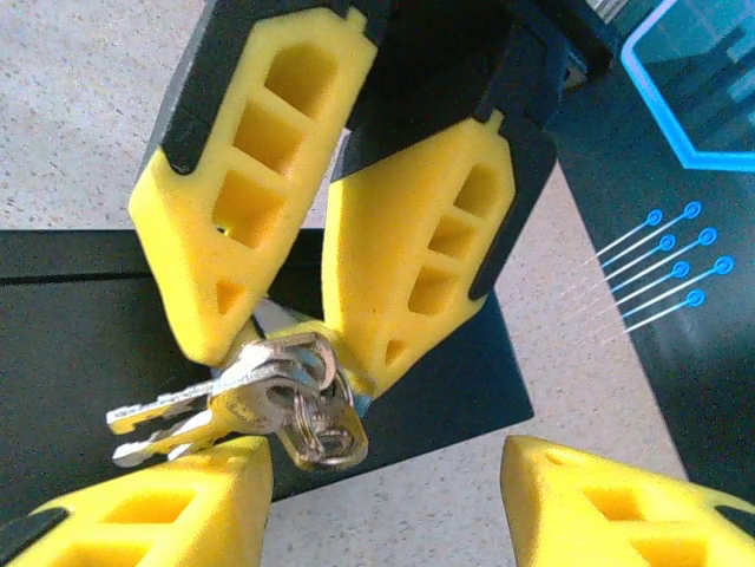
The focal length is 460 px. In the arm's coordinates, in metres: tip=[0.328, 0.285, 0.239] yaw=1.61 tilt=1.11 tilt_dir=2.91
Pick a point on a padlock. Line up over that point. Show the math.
Padlock: at (340, 429)
Where the gripper would land: (197, 546)
Gap right in the picture ≈ -0.015 m, ignoring height (the point only appears right of the landing spot because of the viewpoint)
Gap up in the picture ≈ 0.002 m
Picture right, in the arm's axes = (cos(yaw), sin(yaw)) = (cos(1.61), sin(1.61)) = (-0.039, 0.999)
Picture up, in the arm's axes = (-sin(yaw), cos(yaw)) = (-0.999, -0.039)
Move = gap right × picture right + gap up × picture up = -0.015 × (-0.039, 0.999) + 0.002 × (-0.999, -0.039) = (-0.001, -0.015) m
Goal = tip + move = (0.328, 0.285) + (-0.001, -0.015) = (0.327, 0.270) m
Distance to move = √((-0.001)² + (-0.015)²) = 0.015 m
Lined up to begin with (within 0.02 m)? 0.015 < 0.02, so yes
